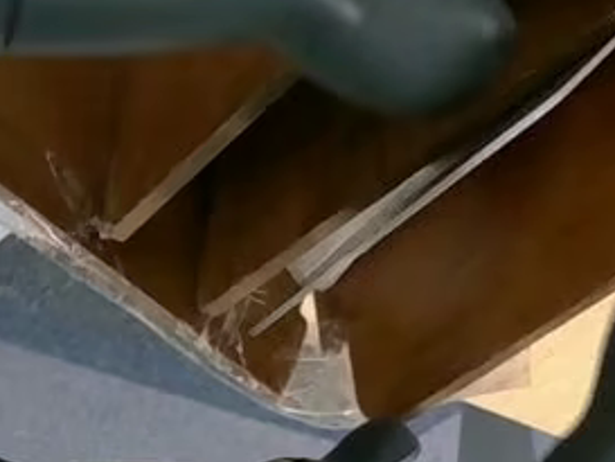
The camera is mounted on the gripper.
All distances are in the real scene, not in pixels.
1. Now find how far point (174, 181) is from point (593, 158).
7 cm.
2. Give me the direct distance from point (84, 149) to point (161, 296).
3 cm.
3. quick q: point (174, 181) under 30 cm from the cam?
Yes.
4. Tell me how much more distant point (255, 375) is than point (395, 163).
3 cm.
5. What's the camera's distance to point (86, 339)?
168 cm.
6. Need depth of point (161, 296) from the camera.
18 cm.
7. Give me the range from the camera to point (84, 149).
19 cm.
